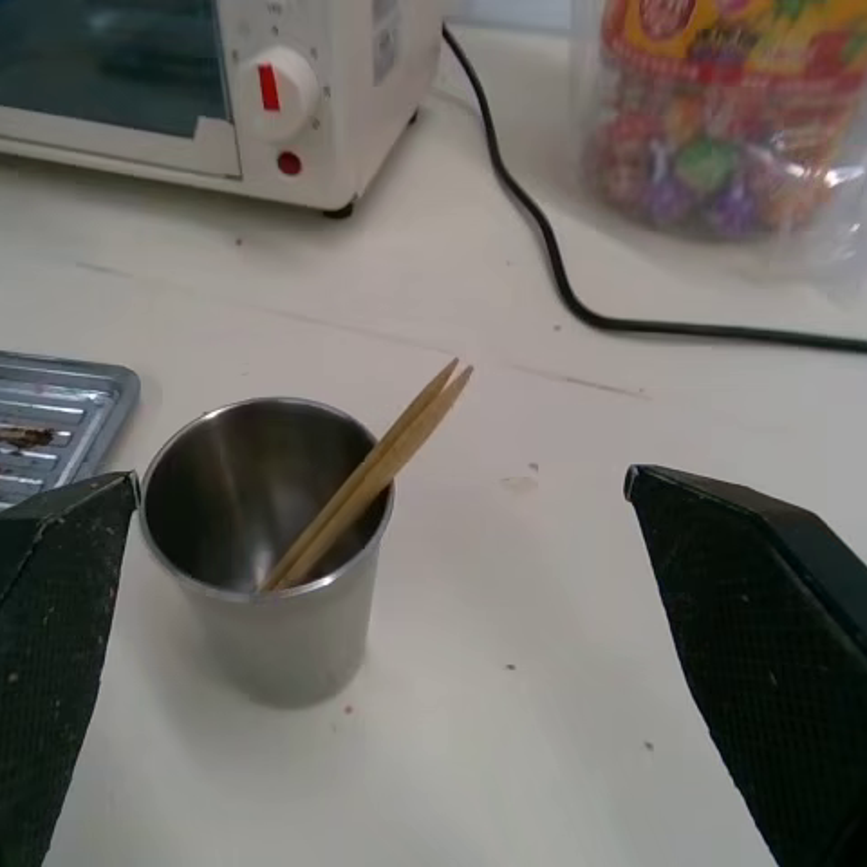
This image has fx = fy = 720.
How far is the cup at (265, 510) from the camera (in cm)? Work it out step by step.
True size ≈ 8.6 cm
Opposite edges: (232, 678), (287, 400)
Size in the image = √((287 - 232)² + (678 - 400)²) = 283 px
Distance = focal length · true size / size in the image = 720 · 8.6 / 283 = 21.9 cm
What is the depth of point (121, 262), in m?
0.396
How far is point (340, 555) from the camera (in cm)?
19.6
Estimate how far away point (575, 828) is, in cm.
19.6
